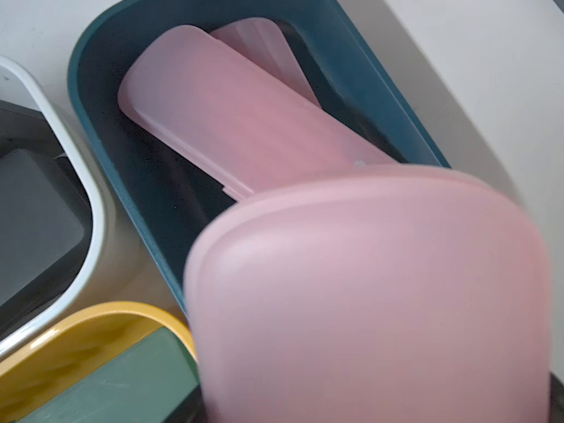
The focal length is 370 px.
What is the distance between pixel (440, 24) and pixel (190, 182), measured point to point, in millimetres? No need to be exact. Number only.
239

What is the distance between pixel (484, 22) and pixel (135, 331), measured point to point, in millimetres? No need to be exact. Number only.
336

What is the distance between pixel (203, 167) and pixel (289, 16), measured point to point, in millimetres? No need to be exact. Number only.
126

Let me know the depth of pixel (440, 24). [millimetres] No need to be exact. Number only.
288

What distance separates pixel (484, 22) from the camera, in millimetres? No need to be exact. Number only.
282

How far away from the viewer does pixel (289, 16) sit, in millimetres? No need to be exact. Number only.
280

What depth would a depth sensor at the camera report for pixel (203, 167), in millimetres? No need to be exact. Number only.
262

